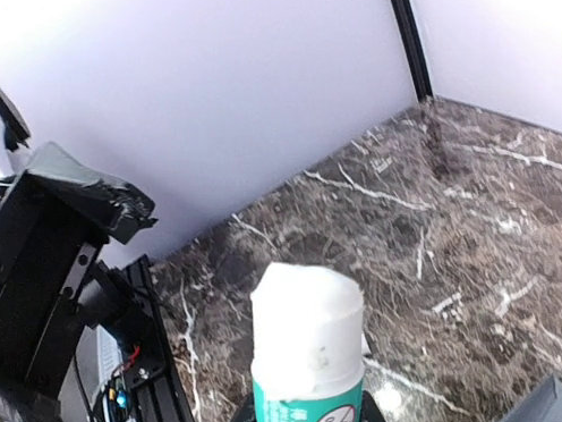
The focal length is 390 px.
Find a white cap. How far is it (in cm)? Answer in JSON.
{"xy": [307, 306], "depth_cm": 6.4}
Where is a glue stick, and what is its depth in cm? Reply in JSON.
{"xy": [307, 369], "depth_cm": 6.5}
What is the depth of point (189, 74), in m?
0.631
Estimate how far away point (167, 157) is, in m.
0.667
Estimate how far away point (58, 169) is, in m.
0.146
